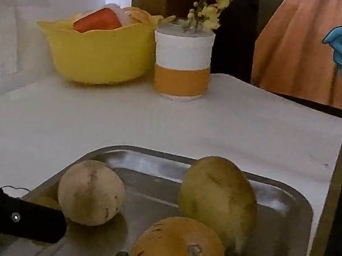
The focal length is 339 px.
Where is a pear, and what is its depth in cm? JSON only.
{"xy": [218, 200], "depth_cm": 20.3}
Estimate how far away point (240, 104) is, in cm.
46.7
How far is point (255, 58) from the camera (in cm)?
76.2
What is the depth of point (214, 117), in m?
0.423
